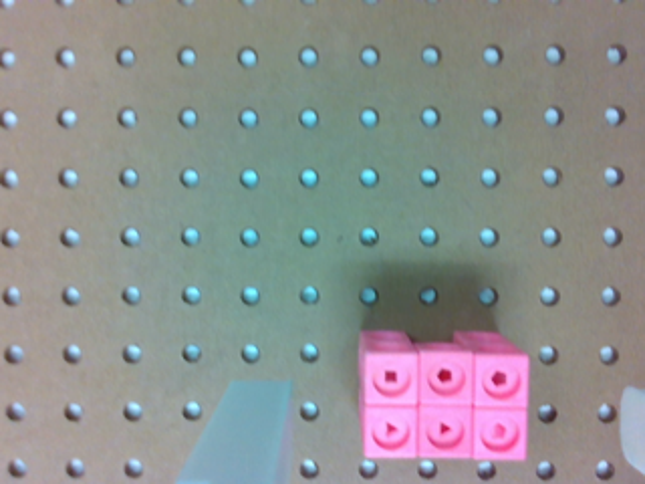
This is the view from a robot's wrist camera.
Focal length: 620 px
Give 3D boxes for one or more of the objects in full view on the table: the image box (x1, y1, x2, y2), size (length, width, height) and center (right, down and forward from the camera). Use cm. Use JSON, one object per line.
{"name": "pink plastic cube block", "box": [361, 339, 419, 405], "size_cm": [2.1, 2.0, 4.0], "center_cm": [2.4, 4.7, 24.3]}

